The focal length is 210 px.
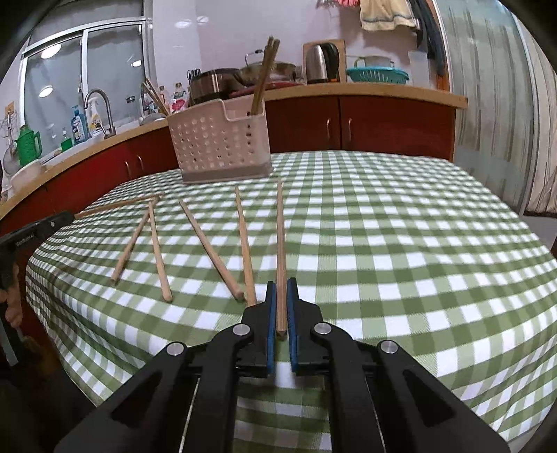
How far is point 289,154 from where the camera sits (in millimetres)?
477

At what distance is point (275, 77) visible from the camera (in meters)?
0.821

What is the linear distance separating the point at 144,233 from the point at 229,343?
234 millimetres

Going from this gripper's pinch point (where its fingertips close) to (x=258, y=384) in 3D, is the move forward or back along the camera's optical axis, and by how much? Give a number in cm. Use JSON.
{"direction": "back", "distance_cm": 3.9}

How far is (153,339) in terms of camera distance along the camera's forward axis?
0.365 feet

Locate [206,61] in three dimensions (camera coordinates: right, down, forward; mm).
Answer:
(-602, -1427, 1250)

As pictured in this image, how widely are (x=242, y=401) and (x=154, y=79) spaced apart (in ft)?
5.984

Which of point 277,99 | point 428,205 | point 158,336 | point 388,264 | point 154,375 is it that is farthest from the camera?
point 277,99

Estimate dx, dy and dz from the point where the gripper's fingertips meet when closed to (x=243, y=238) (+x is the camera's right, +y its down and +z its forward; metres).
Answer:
(-0.034, -0.033, 0.064)

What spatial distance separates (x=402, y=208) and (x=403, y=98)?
482 mm

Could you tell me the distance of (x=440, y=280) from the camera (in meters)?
0.121

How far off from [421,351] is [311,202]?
19.6 centimetres

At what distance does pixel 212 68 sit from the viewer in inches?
49.82

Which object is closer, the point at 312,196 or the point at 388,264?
the point at 388,264

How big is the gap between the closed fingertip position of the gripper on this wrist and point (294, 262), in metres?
0.038

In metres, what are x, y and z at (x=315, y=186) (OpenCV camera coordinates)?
(0.049, -0.068, 0.290)

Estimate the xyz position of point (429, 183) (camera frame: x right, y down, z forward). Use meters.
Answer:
(0.237, -0.082, 0.271)

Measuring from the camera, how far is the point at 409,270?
0.446 ft

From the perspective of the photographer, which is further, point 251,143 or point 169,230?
point 251,143

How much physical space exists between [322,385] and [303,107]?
0.747 meters

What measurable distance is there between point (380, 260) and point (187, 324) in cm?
14.6

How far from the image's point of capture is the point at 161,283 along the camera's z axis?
0.153 m

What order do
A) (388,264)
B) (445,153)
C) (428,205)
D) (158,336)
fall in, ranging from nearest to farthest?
(158,336)
(388,264)
(428,205)
(445,153)

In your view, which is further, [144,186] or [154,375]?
[144,186]

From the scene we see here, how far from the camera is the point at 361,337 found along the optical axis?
102 mm

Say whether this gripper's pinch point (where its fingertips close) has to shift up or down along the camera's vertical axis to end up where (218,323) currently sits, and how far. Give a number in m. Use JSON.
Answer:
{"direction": "down", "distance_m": 0.019}

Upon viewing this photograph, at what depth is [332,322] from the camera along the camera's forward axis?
0.375ft
